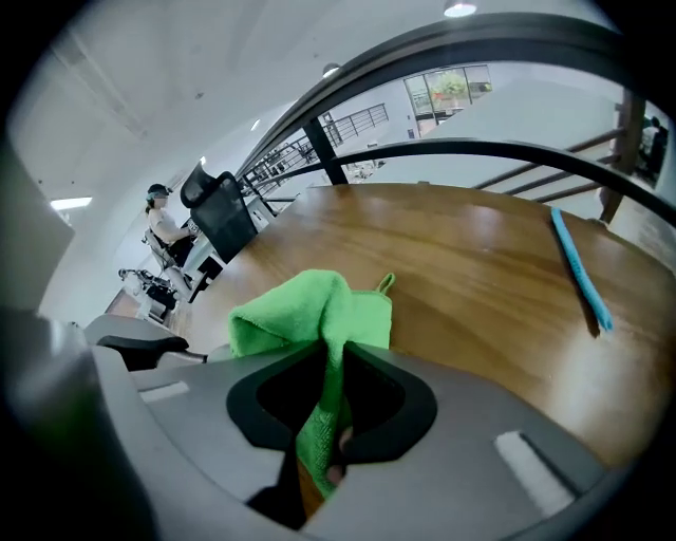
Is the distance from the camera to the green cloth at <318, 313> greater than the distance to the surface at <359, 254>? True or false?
false
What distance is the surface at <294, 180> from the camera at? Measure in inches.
~154.4 inches
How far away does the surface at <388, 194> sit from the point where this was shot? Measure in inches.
~12.0 inches
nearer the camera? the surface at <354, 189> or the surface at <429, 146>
the surface at <429, 146>
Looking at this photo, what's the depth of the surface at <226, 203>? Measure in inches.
~29.3 inches
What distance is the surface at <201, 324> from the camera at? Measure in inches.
~12.6 inches
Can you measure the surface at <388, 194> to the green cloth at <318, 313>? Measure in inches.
~11.4 inches
